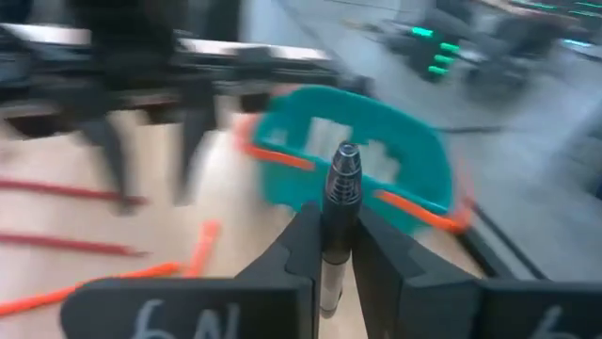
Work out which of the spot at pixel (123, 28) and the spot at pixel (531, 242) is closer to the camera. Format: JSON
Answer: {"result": "spot at pixel (123, 28)"}
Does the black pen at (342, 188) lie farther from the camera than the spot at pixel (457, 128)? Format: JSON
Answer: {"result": false}
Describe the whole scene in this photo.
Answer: A dark gripper holds a slim black and silver pen-like object upright over a pale surface. Behind it are a teal basket with orange handles and several thin red and orange sticks. The background is blurry, with dark machinery at the left and some green lights at the upper right.
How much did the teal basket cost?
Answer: The photo doesn't show a price, so I can't tell what the basket cost.
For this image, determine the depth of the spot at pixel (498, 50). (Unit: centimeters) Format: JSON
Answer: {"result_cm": 268}
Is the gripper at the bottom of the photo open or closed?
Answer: Closed on an object
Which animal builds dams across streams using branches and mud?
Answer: The beaver
